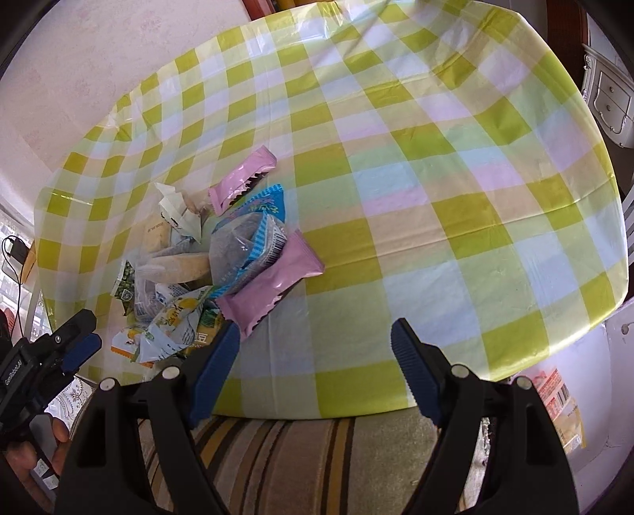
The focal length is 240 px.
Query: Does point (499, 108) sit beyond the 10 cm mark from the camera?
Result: yes
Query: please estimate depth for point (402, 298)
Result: roughly 15.6 cm
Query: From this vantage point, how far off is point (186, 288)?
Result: roughly 17.7 cm
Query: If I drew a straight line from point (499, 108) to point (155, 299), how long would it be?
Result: roughly 41.2 cm
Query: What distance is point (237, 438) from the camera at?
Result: roughly 12.8 cm
